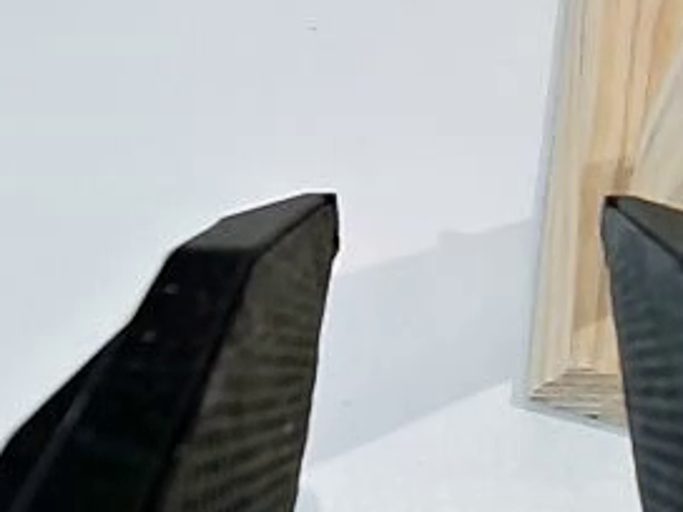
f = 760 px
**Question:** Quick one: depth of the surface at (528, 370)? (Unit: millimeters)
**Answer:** 185 mm

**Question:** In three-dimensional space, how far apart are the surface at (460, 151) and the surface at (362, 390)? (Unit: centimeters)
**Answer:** 7.8 cm

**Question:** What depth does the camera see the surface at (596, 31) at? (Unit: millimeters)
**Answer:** 212 mm

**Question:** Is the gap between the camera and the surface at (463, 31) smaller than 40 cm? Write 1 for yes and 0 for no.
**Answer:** 1

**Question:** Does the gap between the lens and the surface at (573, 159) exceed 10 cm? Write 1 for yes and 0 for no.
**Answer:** 1

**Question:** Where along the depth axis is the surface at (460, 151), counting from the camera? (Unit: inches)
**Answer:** 8.6 in

